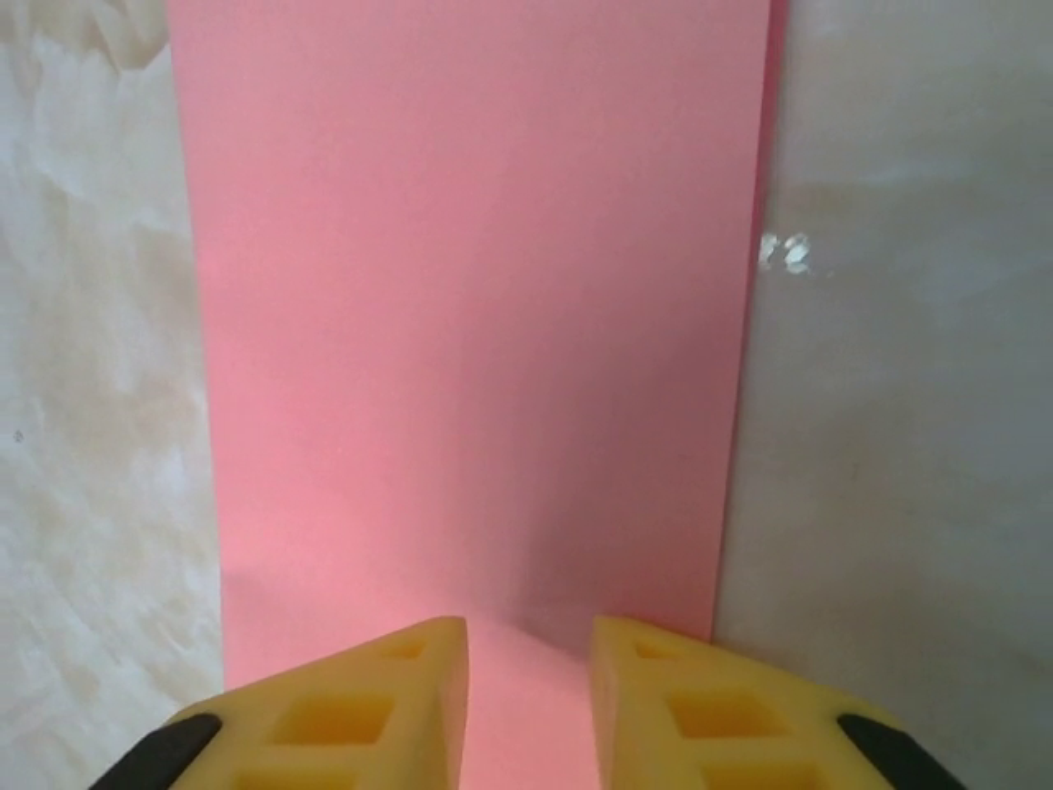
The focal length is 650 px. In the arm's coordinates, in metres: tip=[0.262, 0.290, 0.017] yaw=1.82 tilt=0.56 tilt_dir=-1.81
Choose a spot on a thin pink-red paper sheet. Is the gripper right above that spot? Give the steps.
Thin pink-red paper sheet: at (473, 213)
Where the gripper would land: (555, 621)
Gap right in the picture ≈ -0.012 m
Gap up in the picture ≈ 0.061 m
Picture right, in the arm's axes = (cos(yaw), sin(yaw)) = (cos(1.82), sin(1.82)) = (-0.247, 0.969)
Picture up, in the arm's axes = (-sin(yaw), cos(yaw)) = (-0.969, -0.247)
Move = gap right * picture right + gap up * picture up = -0.012 * (-0.247, 0.969) + 0.061 * (-0.969, -0.247) = (-0.056, -0.027) m
New position = tip + move = (0.262, 0.290) + (-0.056, -0.027) = (0.206, 0.263) m
Distance to move = sqrt((-0.056)^2 + (-0.027)^2) = 0.062 m
Lined up (within 0.02 m)? 0.062 >= 0.02, so no
